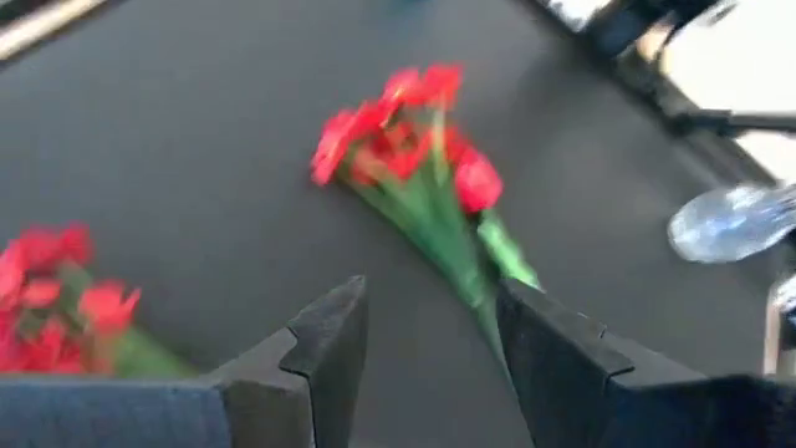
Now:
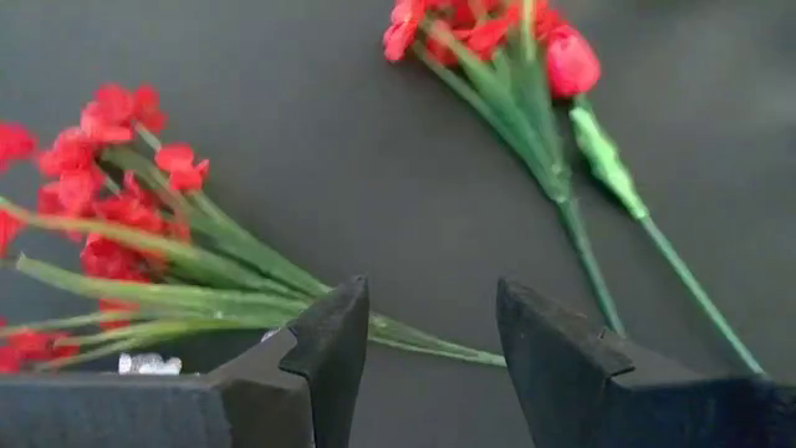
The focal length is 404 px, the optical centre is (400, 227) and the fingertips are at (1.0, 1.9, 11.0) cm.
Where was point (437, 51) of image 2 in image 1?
[359, 176]
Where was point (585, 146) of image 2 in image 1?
[493, 252]
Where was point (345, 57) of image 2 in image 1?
[275, 182]
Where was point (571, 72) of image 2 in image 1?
[478, 190]
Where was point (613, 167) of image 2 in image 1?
[519, 267]
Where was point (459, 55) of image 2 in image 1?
[379, 179]
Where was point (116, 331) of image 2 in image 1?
out of view
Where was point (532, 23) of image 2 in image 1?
[443, 150]
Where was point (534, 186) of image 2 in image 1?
[452, 290]
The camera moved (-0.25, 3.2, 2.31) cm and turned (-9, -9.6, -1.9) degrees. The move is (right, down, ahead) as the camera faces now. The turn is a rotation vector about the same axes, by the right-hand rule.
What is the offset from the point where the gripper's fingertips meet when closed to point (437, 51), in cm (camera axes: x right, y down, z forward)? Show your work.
In image 1: (359, 176)
Lens distortion: small
Without the rotation = (359, 176) rotated by (9, 9.6, 1.9) degrees = (430, 110)
Disparity in y = 110 - 51 = 59 px
Pixels from centre = 110 - 227 = -117 px
Depth = (focal length * move down - pixels from centre * move ahead) / disparity = (404 * 3.2 - (-117) * 2.31) / 59 = (1292.8 - (-270.27)) / 59 = 1563.07 / 59 = 26.5 cm
Right of the camera = (x - centre x) * depth / focal length = (437 - 400) * 26.5 / 404 = 2.4 cm
Down from the camera = (y - centre y) * depth / focal length = (51 - 227) * 26.5 / 404 = -11.5 cm
From the fingertips = (right, down, depth) - fingertips = (2.4, -11.5, 26.5) - (1.0, 1.9, 11.0) = (1.4, -13.4, 15.5) cm
If I closed now, would that point be between the fingertips? no
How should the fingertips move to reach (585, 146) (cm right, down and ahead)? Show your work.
In image 1: (493, 252)
Lens distortion: small
Without the rotation = (493, 252) rotated by (9, 9.6, 1.9) degrees = (568, 192)
Disparity in y = 192 - 146 = 46 px
Pixels from centre = 192 - 227 = -35 px
Depth = (focal length * move down - pixels from centre * move ahead) / disparity = (404 * 3.2 - (-35) * 2.31) / 46 = (1292.8 - (-80.85)) / 46 = 1373.65 / 46 = 29.9 cm
Right of the camera = (x - centre x) * depth / focal length = (585 - 400) * 29.9 / 404 = 13.7 cm
Down from the camera = (y - centre y) * depth / focal length = (146 - 227) * 29.9 / 404 = -6.0 cm
From the fingertips = (right, down, depth) - fingertips = (13.7, -6.0, 29.9) - (1.0, 1.9, 11.0) = (12.7, -7.9, 18.9) cm
If I closed now, would that point be between the fingertips? no
